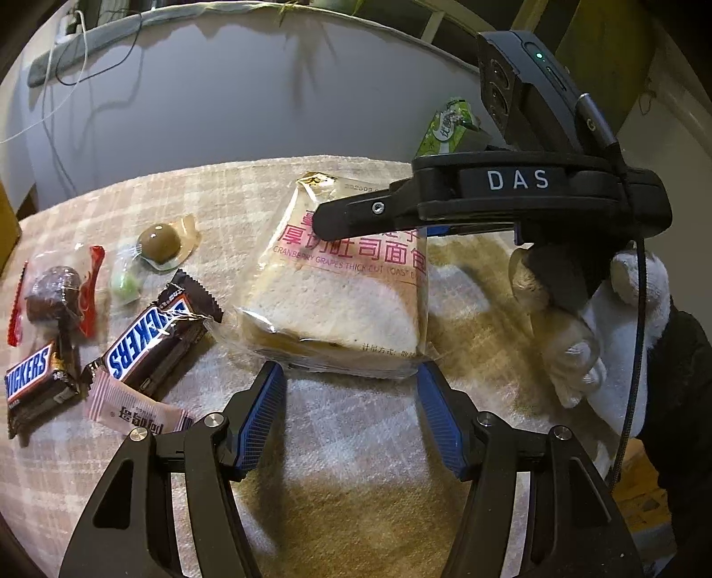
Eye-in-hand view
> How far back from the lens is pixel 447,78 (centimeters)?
Depth: 57.7 centimeters.
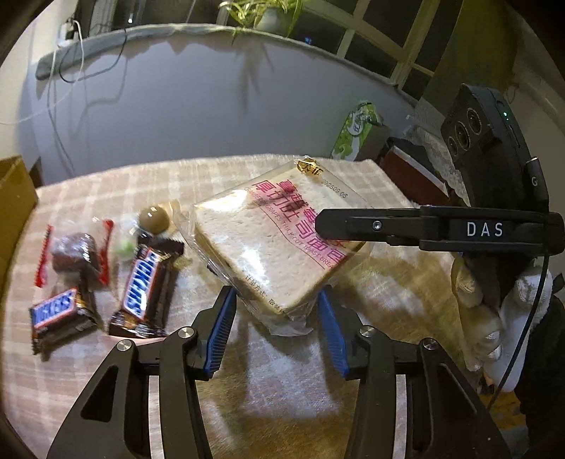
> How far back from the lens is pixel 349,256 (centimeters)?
Depth: 13.3 centimeters.
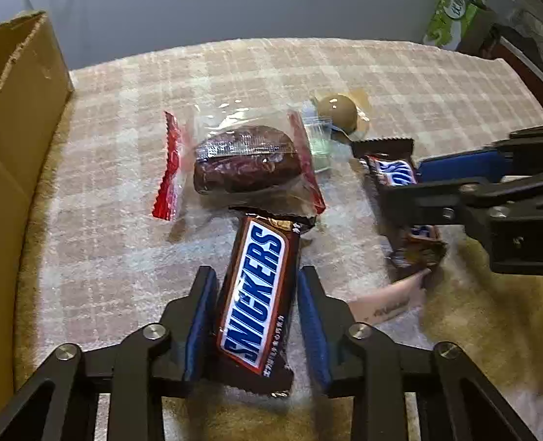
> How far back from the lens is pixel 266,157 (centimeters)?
Depth: 12.8 centimeters.
